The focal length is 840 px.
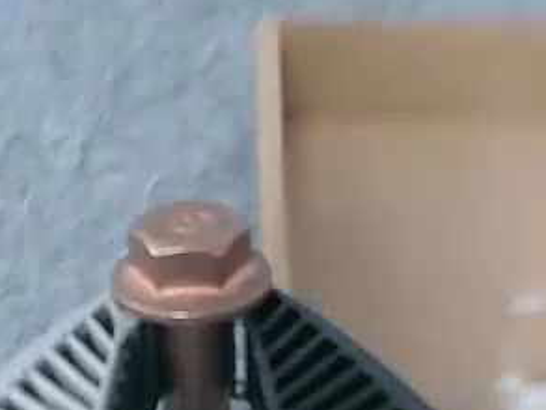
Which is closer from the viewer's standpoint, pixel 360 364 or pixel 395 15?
pixel 360 364

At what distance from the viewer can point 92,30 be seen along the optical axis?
26.2 centimetres

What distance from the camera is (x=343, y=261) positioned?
22.5 cm

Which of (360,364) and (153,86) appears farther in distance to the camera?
(153,86)

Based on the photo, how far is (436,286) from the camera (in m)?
0.222

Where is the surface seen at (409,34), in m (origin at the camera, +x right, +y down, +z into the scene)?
(0.037, -0.047, 0.230)

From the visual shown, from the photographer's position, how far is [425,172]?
0.778 ft

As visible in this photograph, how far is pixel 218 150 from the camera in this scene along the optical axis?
244 mm

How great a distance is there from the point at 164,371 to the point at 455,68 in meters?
0.152

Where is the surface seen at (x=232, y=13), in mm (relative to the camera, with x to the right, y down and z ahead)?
(-13, -60, 266)

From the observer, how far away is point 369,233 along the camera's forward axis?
0.228 metres

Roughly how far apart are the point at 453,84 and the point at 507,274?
5.7 cm

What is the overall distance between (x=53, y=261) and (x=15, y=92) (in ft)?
0.189

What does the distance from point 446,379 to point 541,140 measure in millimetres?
78

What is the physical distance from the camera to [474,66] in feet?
0.787

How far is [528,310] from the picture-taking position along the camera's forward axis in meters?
0.220

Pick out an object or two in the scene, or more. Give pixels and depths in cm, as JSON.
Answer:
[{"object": "cardboard box", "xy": [543, 312], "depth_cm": 22.0}, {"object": "copper bolt", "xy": [196, 384], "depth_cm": 11.7}]

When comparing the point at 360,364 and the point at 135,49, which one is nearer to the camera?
the point at 360,364
